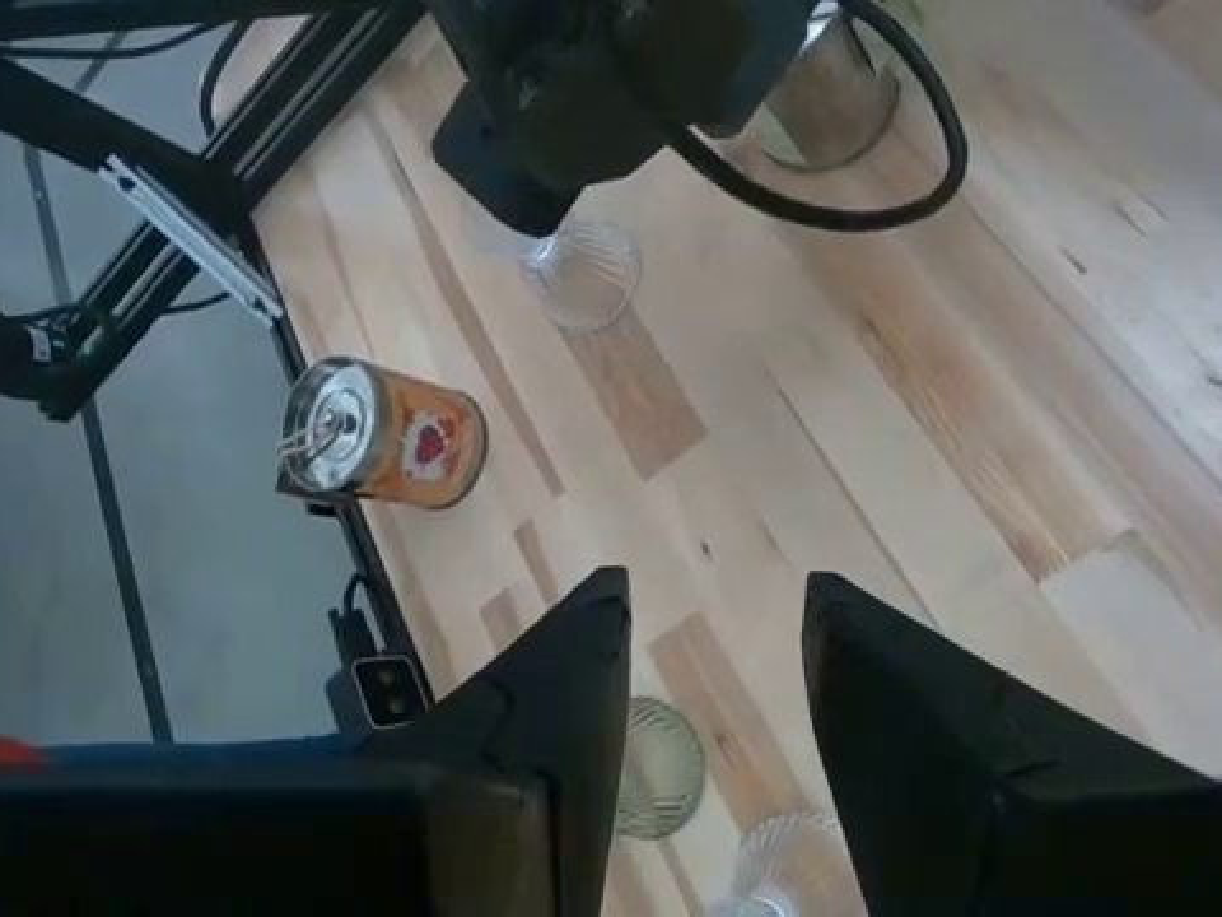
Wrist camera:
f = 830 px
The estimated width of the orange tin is 0.072m.
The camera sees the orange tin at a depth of 0.442m.
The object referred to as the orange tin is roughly 0.114m long.
